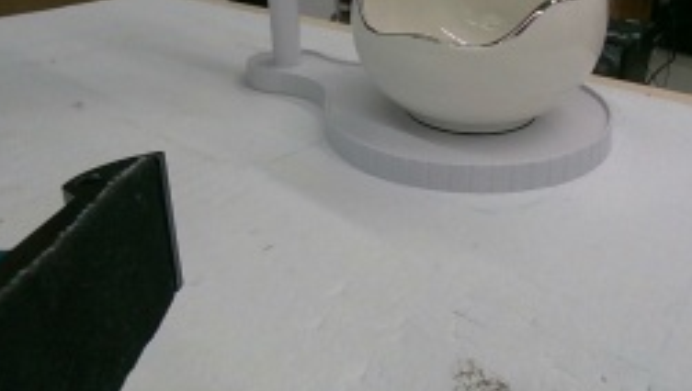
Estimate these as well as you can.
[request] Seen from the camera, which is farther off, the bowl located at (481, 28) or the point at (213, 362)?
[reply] the bowl located at (481, 28)
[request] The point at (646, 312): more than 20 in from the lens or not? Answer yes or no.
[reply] no
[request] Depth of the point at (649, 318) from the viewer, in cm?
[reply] about 20.7 cm
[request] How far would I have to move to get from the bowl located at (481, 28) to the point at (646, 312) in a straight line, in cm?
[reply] about 20.8 cm
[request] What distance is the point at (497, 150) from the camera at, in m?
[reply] about 0.297 m
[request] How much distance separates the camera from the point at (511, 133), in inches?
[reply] about 12.4 in
